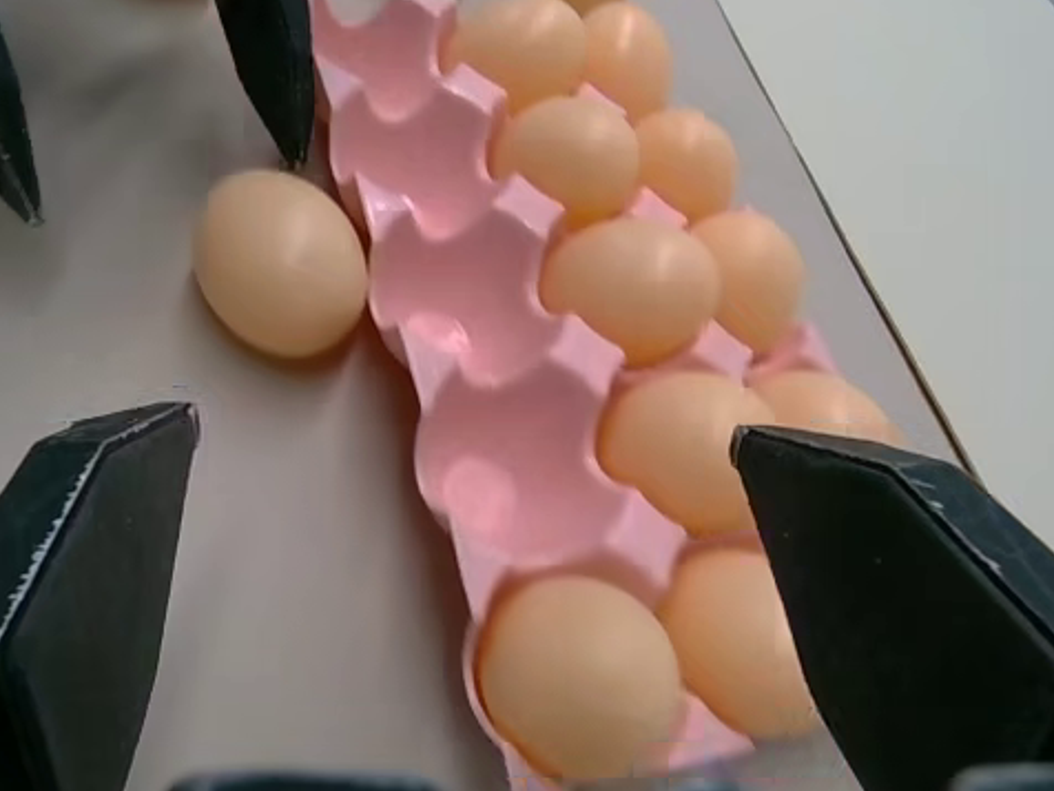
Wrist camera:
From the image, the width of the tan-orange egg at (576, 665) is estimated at 3.8 cm.
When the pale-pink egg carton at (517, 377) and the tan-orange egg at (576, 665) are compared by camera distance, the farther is the pale-pink egg carton.
